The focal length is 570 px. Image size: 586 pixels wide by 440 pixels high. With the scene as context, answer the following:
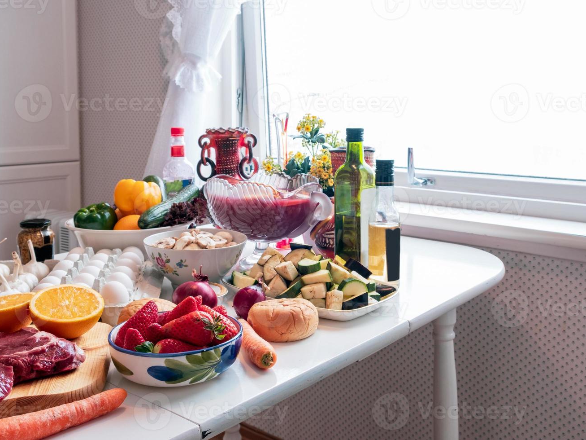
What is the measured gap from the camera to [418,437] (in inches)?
61.2

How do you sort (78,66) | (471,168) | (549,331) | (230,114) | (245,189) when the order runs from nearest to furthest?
(245,189)
(549,331)
(471,168)
(230,114)
(78,66)

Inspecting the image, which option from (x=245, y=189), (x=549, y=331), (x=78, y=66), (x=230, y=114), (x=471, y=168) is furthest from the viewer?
(x=78, y=66)

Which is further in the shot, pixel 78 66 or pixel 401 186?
pixel 78 66

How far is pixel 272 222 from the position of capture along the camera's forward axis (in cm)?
110

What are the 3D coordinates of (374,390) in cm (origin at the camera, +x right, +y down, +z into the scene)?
(24, 50, 165)

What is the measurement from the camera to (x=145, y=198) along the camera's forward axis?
129 centimetres

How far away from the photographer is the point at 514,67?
56.0 inches

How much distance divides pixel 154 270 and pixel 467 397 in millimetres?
896

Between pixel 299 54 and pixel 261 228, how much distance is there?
0.98 meters

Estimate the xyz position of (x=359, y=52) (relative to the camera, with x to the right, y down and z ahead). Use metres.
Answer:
(0.21, -0.51, 1.74)

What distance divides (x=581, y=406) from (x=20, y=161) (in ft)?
6.85

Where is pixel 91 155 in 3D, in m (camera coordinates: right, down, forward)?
(-0.86, -0.28, 2.44)

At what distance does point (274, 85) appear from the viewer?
6.58 ft

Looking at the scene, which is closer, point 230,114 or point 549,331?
point 549,331

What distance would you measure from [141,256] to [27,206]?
1.42m

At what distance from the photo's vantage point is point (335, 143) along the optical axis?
1356 millimetres

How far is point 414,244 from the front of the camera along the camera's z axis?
1.40 meters

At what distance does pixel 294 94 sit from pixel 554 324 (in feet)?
3.61

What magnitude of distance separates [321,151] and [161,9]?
106 centimetres

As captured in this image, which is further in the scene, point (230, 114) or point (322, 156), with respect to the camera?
point (230, 114)

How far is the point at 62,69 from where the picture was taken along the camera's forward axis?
2.35 meters

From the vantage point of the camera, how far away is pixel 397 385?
1.59 m
